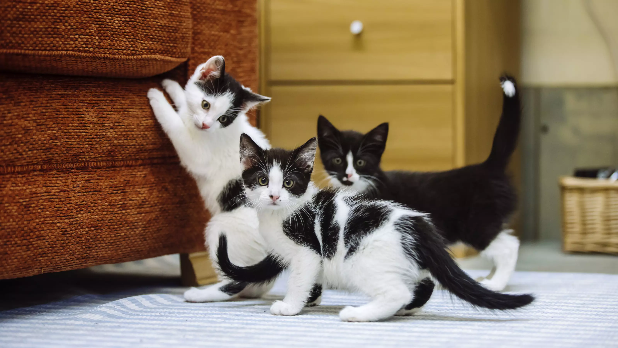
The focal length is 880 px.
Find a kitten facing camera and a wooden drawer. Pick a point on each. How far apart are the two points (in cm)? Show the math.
Kitten facing camera: pixel (345, 243), depth ~ 93.5 cm
Wooden drawer: pixel (367, 113), depth ~ 135.9 cm
Difference in the image plane ~ 17.6 cm
Depth difference = 135.9 - 93.5 = 42.4 cm
Total distance = sqrt(difference in the image plane**2 + depth difference**2) = sqrt(17.6**2 + 42.4**2) = 45.9 cm
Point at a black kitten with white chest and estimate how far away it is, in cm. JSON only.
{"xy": [440, 191], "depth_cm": 113.0}
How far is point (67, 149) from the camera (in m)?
0.969
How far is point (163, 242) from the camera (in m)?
1.080
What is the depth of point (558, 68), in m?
1.676
